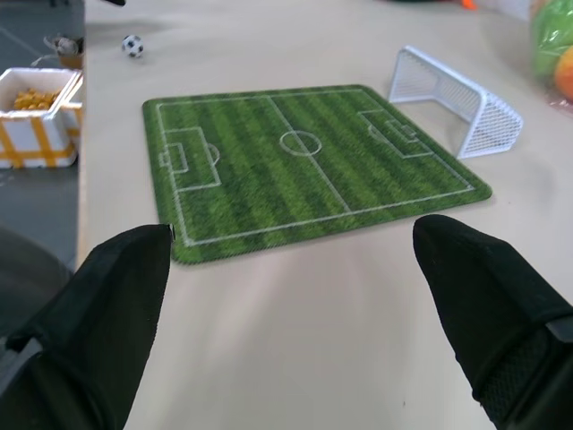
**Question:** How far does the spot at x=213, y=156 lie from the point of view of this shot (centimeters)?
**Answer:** 25.9 cm.

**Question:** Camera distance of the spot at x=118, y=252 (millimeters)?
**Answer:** The depth is 74 mm.

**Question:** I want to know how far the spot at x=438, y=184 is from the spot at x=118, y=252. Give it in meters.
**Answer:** Just about 0.233 m.

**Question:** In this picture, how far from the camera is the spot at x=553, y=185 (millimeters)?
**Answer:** Maybe 264 mm.

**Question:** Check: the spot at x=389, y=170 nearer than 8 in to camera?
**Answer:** No.

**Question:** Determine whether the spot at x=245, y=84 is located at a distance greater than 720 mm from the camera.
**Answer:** No.

